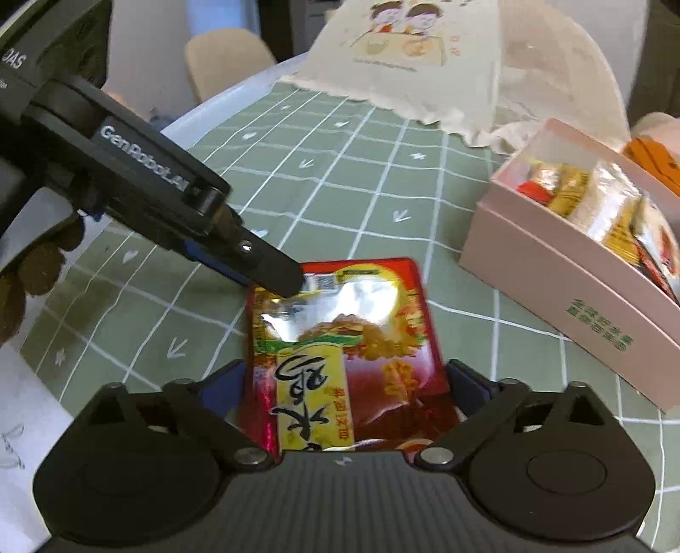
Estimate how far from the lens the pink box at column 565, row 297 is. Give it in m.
0.148 metres.
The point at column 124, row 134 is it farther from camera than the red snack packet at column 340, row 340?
no
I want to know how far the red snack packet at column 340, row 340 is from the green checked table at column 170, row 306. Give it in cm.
Close to 11.8 centimetres.
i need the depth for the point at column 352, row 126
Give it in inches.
13.0 inches.
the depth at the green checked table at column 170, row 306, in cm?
Its depth is about 18.1 centimetres.
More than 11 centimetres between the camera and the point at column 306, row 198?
yes
